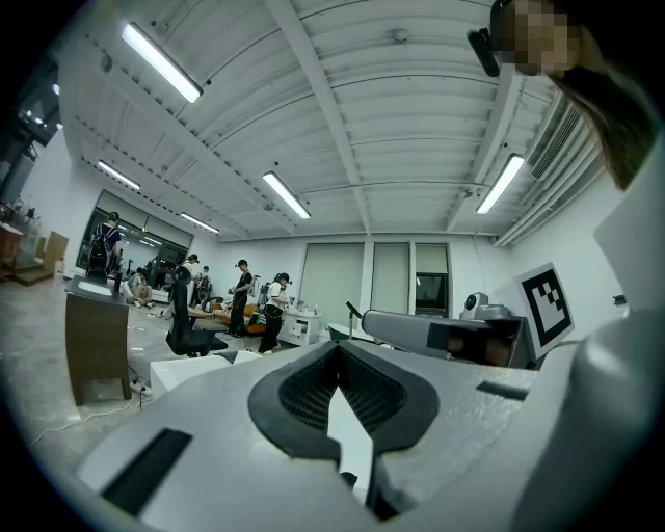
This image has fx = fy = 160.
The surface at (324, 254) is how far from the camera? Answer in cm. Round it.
402
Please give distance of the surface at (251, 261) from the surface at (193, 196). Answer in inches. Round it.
98
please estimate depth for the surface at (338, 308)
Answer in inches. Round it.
138
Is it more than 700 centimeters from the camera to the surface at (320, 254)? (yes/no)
No
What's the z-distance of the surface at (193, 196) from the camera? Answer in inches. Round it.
117
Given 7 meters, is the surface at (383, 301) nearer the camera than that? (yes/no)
Yes
